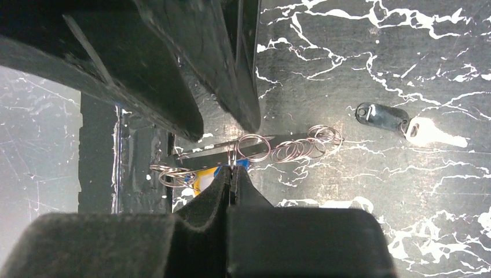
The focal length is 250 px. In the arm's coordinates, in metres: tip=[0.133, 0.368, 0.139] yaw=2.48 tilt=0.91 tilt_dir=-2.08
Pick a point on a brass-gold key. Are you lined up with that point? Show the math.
Brass-gold key: pixel (423, 133)
Spot straight below the gripper: (258, 160)
Offset right in the picture ≈ 0.159 m
Offset up in the picture ≈ 0.026 m
Picture right, in the arm's axes = (cos(yaw), sin(yaw)) = (cos(2.48), sin(2.48)) = (-0.789, 0.614)
Picture up, in the arm's axes = (-sin(yaw), cos(yaw)) = (-0.614, -0.789)
Move = offset right × picture right + offset up × picture up = 0.159 × (-0.789, 0.614) + 0.026 × (-0.614, -0.789) = (-0.141, 0.077) m
Target = tip + move = (0.133, 0.368) + (-0.141, 0.077) = (-0.008, 0.445) m
Length of the move = √((-0.141)² + 0.077²) = 0.161 m
Lined up (within 0.02 m)? 0.161 ≥ 0.02, so no
